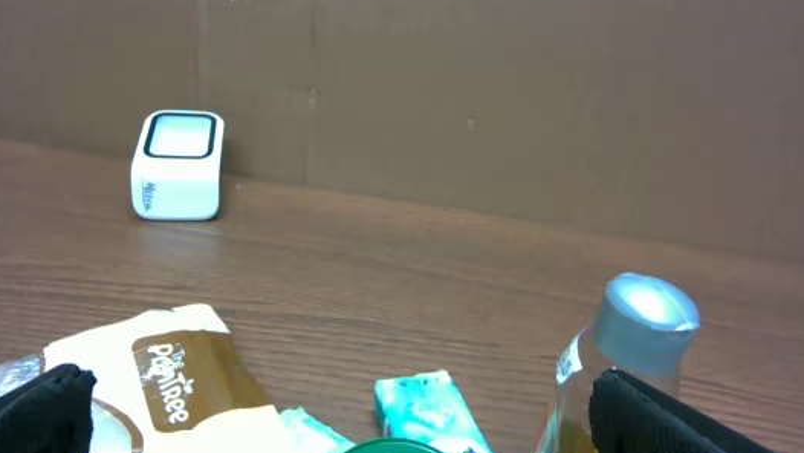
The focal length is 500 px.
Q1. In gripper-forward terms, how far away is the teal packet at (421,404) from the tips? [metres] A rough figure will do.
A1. Roughly 0.15 metres.

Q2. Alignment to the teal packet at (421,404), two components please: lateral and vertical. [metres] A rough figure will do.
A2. 0.04 metres right and 0.16 metres down.

